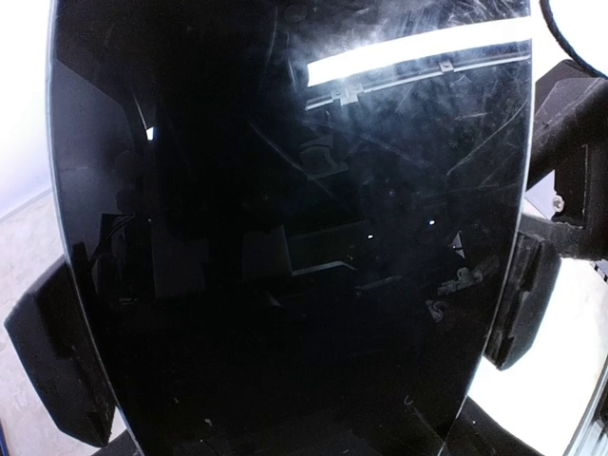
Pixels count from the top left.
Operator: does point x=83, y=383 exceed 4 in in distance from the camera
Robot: no
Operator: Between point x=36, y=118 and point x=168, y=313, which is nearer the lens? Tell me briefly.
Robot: Point x=168, y=313 is closest.
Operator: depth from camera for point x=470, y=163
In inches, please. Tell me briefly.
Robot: It's roughly 2.0 in from the lens.
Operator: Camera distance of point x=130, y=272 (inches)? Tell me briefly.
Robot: 1.9 in from the camera.
